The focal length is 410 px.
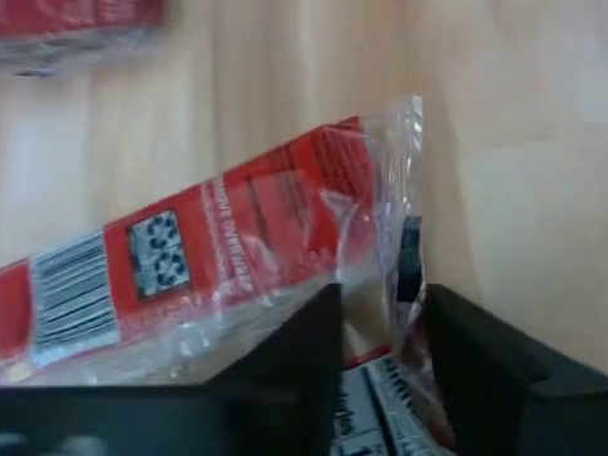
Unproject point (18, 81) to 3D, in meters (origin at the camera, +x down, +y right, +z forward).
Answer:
(-0.053, -0.103, 0.158)

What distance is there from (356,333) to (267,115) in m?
0.07

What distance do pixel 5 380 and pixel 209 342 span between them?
0.07m

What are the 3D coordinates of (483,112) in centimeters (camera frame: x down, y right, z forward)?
(-3.3, 5.1, 11.1)

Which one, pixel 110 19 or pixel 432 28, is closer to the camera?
pixel 432 28

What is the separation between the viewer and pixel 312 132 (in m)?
0.12

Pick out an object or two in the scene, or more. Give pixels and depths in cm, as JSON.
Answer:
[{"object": "red-and-whitish bag", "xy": [189, 253], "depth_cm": 12.4}]

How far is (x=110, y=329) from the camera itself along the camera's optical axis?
12.8cm

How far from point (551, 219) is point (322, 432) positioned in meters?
0.08

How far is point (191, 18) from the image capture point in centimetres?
15.1

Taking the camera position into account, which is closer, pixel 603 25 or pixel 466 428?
pixel 466 428

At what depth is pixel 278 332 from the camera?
7.8cm

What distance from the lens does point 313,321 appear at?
0.08 metres

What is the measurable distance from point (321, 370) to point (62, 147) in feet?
0.41

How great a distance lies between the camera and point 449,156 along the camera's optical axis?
0.11 metres

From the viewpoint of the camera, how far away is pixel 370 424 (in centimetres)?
10.0

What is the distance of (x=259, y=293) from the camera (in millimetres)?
116

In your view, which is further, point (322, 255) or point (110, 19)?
point (110, 19)
